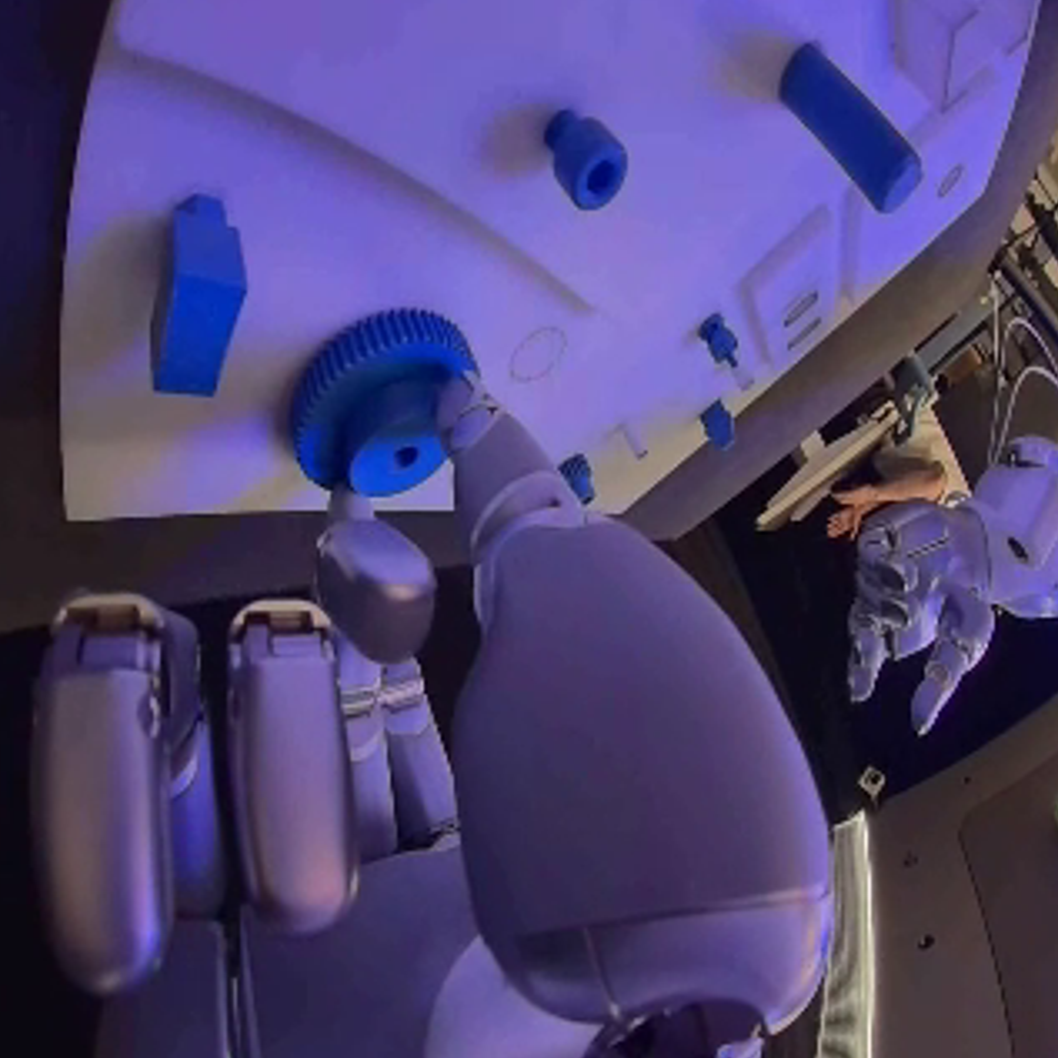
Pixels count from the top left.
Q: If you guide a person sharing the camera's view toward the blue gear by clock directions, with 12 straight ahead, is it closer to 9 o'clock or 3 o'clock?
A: 9 o'clock
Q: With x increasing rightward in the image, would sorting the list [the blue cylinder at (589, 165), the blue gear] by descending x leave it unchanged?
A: yes
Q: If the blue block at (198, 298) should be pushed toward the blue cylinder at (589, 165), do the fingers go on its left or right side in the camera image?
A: left
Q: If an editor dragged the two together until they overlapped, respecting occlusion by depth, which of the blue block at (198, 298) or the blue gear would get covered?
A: the blue gear
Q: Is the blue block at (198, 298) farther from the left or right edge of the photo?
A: right
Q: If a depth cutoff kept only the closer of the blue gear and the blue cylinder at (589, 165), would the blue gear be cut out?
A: yes
